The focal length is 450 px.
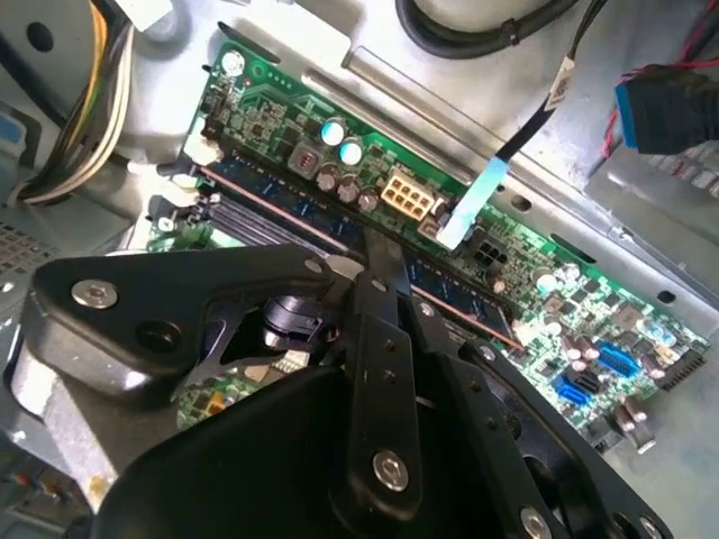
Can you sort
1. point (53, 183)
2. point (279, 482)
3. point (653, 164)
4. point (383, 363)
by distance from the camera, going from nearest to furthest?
point (279, 482) < point (383, 363) < point (653, 164) < point (53, 183)

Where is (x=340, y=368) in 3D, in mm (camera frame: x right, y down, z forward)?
(-4, 21, 91)

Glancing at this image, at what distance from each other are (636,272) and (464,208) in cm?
9.6

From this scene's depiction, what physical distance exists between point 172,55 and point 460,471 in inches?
6.84

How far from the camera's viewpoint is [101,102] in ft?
0.56

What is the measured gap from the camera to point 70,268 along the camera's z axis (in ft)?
0.24

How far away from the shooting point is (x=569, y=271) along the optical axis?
0.19 meters

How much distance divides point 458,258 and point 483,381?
0.10 m

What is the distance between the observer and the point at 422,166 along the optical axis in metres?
0.17

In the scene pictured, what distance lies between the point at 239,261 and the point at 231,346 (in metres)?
0.02

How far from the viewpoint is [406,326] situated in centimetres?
12.2

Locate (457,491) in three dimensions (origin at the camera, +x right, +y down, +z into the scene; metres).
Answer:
(0.016, 0.036, 0.072)

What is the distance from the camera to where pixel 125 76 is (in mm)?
169

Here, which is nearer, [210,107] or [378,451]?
[378,451]

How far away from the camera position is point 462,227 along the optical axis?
0.16 m

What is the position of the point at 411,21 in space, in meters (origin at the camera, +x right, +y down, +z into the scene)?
(0.019, -0.088, 0.157)

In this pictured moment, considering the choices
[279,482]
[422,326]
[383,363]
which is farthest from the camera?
[422,326]

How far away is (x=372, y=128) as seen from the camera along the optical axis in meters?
0.17

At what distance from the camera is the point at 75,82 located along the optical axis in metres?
0.17

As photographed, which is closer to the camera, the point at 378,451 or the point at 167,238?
the point at 378,451

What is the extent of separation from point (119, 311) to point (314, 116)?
11.7 centimetres

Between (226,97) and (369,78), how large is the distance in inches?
2.14

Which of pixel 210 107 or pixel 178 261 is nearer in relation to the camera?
pixel 178 261
